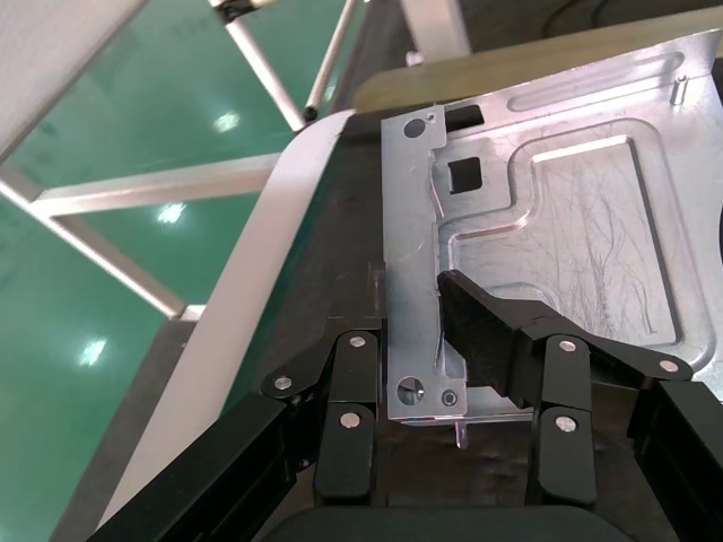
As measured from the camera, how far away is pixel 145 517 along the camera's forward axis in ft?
0.254

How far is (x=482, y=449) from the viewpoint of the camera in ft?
0.577

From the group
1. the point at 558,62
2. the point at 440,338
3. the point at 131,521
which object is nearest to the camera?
the point at 131,521

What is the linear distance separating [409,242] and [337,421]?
0.095 meters

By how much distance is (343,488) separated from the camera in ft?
0.267

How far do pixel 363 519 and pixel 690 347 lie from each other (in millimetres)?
130

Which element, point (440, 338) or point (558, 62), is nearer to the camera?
point (440, 338)

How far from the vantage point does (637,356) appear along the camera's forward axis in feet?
0.367

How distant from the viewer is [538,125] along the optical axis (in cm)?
19.9

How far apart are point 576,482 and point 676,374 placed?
0.149 feet

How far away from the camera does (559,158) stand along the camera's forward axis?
0.634ft

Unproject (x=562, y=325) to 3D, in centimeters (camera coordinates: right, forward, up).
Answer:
(5.2, 12.5, -1.4)

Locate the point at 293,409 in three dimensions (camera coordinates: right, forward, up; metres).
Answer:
(-0.014, 0.105, -0.029)

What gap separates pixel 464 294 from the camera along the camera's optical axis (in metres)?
0.146

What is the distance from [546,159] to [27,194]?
0.638m

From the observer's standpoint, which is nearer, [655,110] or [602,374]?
[602,374]

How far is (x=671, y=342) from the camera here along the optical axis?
152mm
